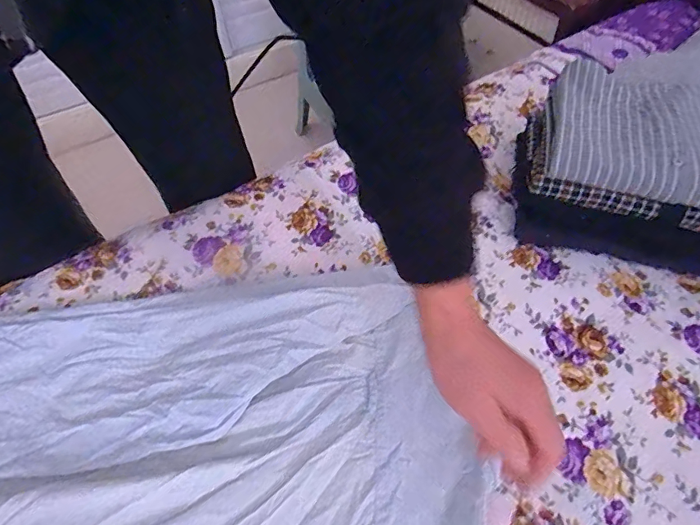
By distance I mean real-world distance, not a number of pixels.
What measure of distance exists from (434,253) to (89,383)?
1.191 ft

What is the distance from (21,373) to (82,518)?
0.16 meters

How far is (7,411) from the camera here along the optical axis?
0.44 meters

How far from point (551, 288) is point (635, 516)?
0.23 m

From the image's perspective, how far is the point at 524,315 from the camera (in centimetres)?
47.9

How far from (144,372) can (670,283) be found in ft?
1.90

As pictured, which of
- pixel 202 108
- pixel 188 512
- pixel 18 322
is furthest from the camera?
pixel 202 108

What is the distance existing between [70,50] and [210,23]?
15.8 centimetres

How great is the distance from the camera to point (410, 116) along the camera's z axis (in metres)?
0.32

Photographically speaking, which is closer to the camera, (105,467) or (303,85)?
(105,467)

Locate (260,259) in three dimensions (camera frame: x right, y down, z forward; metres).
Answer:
(-0.103, -0.003, 0.534)

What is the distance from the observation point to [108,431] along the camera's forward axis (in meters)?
0.43

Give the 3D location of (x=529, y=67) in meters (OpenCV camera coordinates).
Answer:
(0.309, -0.334, 0.749)

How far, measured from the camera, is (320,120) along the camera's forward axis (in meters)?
1.30

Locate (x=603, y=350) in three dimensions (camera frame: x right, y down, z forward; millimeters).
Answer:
(264, 92, 451)

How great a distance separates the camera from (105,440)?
0.42 m

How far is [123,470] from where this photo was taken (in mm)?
407

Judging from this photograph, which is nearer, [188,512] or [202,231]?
[188,512]

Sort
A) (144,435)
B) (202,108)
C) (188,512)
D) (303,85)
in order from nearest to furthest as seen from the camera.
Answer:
(188,512) → (144,435) → (202,108) → (303,85)

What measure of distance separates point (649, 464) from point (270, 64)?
1246 millimetres

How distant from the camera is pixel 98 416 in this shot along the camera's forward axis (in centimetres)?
43.9

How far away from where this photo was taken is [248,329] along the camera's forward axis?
46.5 centimetres
